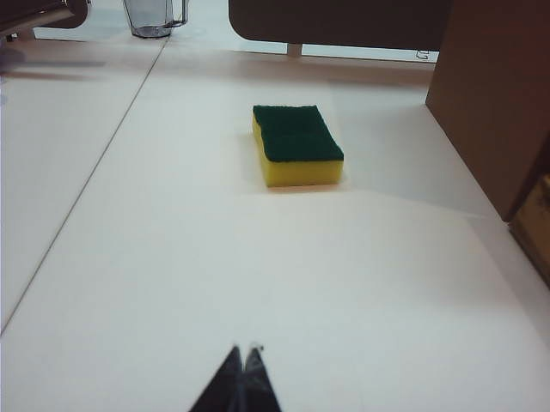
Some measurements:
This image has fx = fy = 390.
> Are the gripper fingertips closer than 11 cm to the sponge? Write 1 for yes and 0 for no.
0
